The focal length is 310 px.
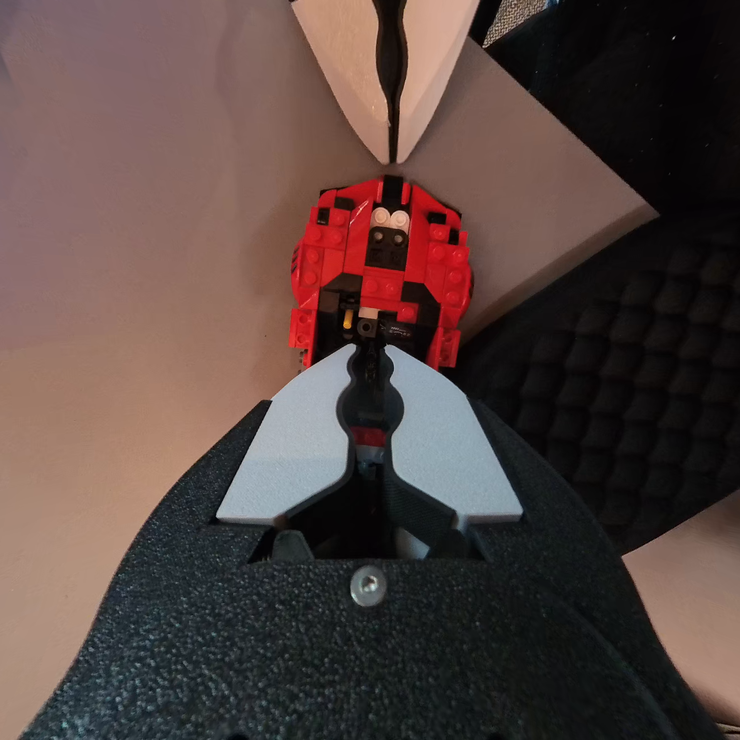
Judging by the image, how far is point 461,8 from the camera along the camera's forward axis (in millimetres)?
98

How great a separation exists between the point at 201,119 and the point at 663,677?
211 mm

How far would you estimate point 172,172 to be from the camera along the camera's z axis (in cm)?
13.7

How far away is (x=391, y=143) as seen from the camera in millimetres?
129

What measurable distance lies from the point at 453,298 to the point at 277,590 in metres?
0.11

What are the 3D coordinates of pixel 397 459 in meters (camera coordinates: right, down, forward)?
(0.007, 0.022, 0.076)

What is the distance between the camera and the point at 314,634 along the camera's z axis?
0.04 metres

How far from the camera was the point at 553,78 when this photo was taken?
138 mm

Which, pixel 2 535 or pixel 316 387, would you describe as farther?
pixel 2 535

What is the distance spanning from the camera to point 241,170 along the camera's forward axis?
13.8 centimetres

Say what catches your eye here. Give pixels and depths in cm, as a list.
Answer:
- beige table (140, 280): 14.2 cm

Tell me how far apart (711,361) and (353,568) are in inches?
6.89

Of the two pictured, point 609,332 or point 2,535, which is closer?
point 609,332

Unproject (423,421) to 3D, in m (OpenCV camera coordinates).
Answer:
(0.015, 0.015, 0.087)

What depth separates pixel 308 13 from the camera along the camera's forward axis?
0.10 m

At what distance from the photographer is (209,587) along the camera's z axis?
5.0cm

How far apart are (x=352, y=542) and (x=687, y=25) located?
0.905ft

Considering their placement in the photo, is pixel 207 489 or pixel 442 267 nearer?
pixel 207 489
